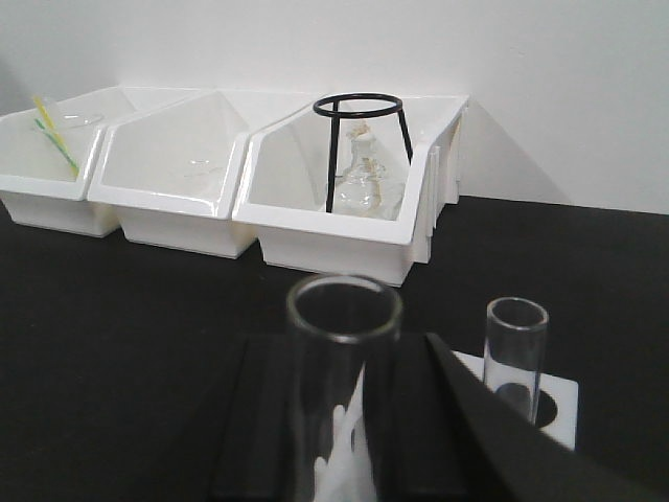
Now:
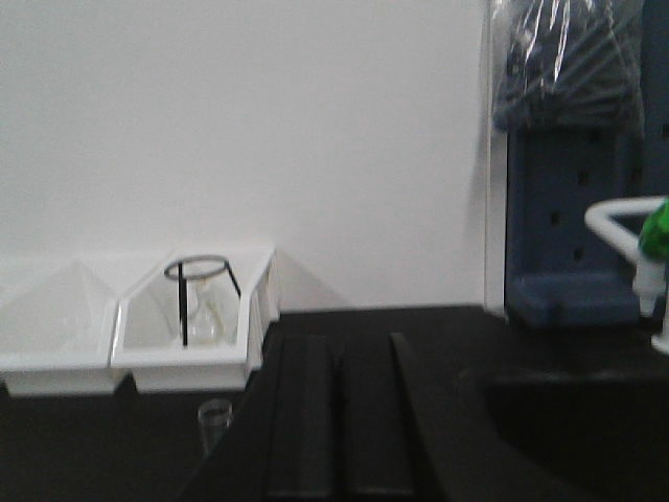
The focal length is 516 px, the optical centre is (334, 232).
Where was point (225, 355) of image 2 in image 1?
[379, 234]
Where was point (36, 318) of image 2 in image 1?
[162, 151]
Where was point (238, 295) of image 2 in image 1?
[409, 155]
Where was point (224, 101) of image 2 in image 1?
out of view
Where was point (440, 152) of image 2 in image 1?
out of view
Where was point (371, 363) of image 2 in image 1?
on the gripper
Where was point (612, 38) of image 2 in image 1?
out of view
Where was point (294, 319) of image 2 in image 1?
[478, 204]
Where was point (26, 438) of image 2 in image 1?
[127, 290]
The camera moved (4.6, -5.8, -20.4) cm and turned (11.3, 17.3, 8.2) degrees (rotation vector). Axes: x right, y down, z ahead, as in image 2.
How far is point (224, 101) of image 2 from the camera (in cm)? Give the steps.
In image 1: out of view, so can't triangulate
Depth by eye ~ 72.3 cm
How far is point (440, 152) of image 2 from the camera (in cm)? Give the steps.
In image 1: out of view, so can't triangulate
Depth by eye ~ 73.0 cm
